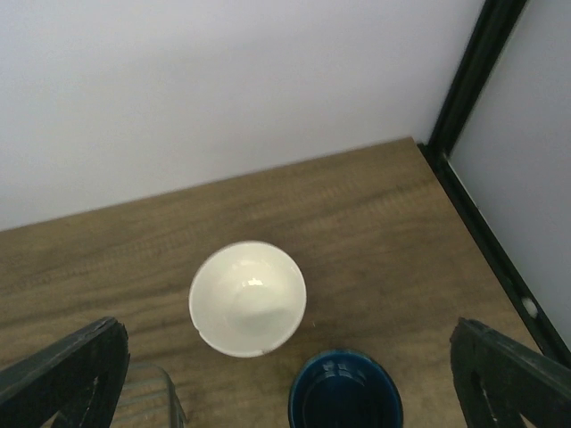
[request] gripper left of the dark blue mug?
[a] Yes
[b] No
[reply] a
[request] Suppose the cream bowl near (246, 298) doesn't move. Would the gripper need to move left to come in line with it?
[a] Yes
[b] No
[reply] a
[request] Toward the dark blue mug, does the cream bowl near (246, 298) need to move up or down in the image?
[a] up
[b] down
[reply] b
